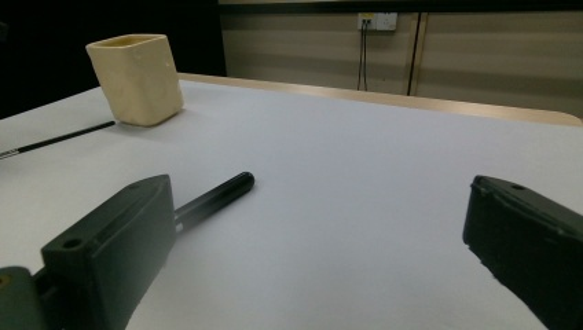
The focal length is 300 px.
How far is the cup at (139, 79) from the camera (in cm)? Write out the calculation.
True size ≈ 9.4 cm
Edge pixels: (104, 89), (174, 70)
Apparent size = sqrt((174 - 104)^2 + (89 - 70)^2) = 73 px
Depth = focal length * true size / apparent size = 300 * 9.4 / 73 = 38.6 cm
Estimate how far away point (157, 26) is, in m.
1.06
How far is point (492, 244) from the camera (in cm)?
7.8
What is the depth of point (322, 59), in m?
1.51
